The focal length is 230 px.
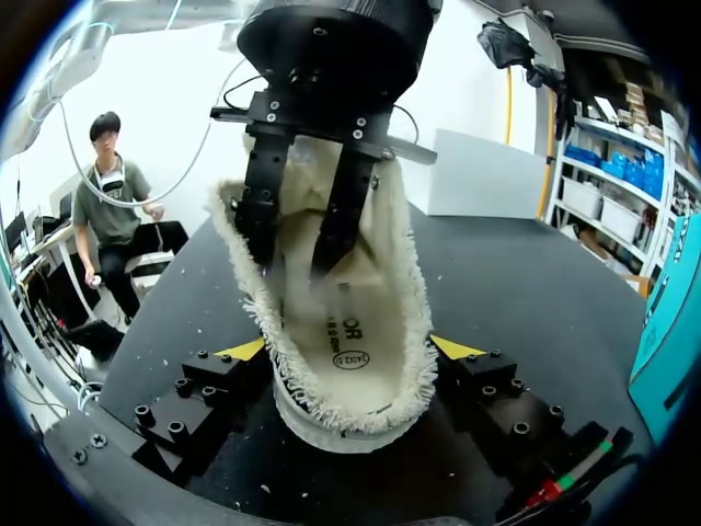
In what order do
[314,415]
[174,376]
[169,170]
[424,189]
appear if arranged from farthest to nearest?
[169,170]
[424,189]
[174,376]
[314,415]

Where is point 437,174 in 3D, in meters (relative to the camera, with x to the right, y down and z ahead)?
(0.132, -0.131, 0.322)

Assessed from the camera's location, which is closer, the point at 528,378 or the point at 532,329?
the point at 528,378

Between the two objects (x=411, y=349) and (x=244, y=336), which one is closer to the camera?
(x=411, y=349)

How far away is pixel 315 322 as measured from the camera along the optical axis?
0.418ft

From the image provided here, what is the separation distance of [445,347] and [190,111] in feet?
5.797

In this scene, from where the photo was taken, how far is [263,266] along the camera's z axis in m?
0.138

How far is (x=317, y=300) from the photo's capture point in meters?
0.139

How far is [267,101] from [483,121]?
1.896 meters

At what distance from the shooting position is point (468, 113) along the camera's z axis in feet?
4.278

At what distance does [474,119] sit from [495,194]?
4.935 ft

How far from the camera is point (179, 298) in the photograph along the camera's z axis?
0.165m

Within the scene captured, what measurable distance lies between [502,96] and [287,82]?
6.756ft

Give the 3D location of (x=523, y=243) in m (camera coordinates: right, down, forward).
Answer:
(0.255, -0.024, 0.276)

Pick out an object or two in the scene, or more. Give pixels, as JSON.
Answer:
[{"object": "fleece-edged insole", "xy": [351, 318]}]

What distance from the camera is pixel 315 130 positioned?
0.105 m

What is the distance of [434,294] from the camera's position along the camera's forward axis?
0.600 ft

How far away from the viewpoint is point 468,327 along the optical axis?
0.149 m
